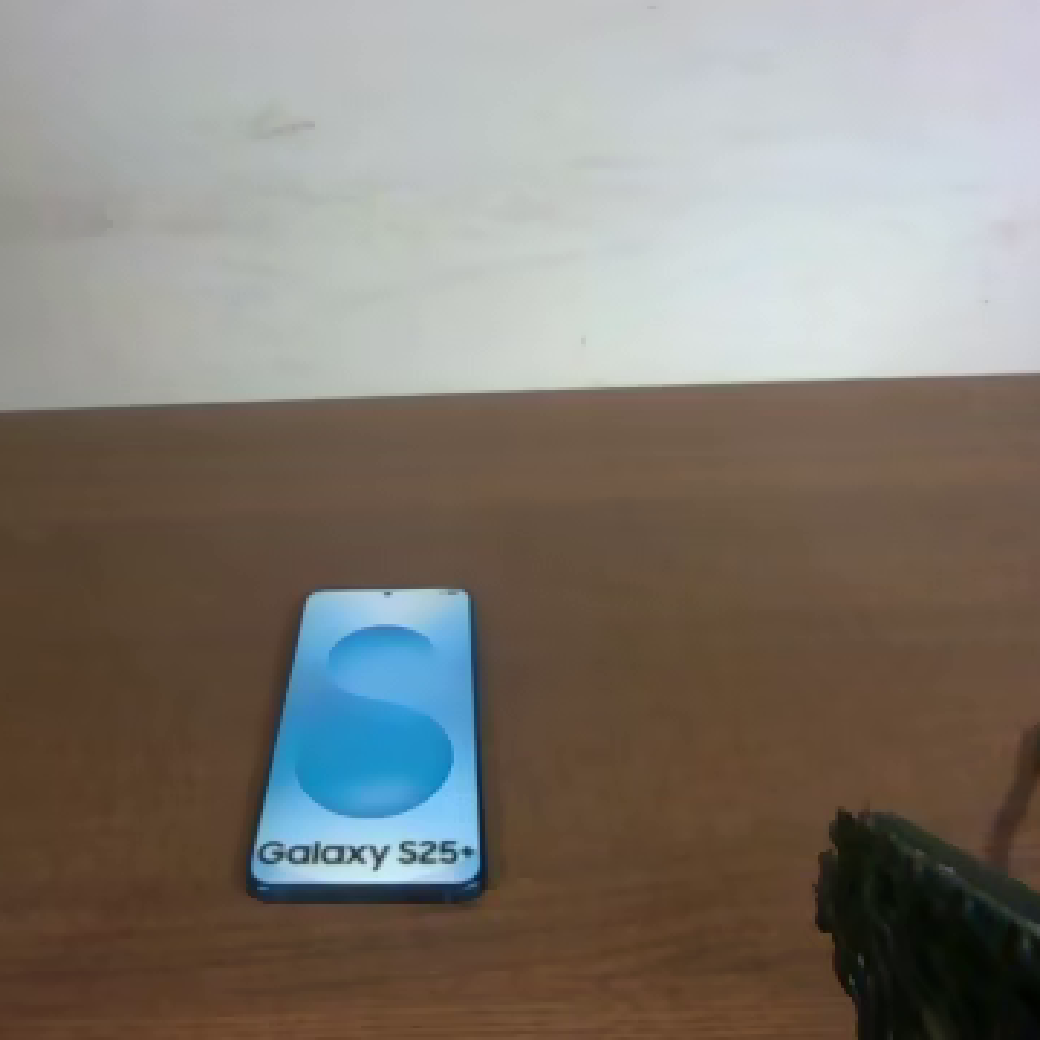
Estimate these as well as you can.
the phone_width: 7.4cm
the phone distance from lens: 31.7cm
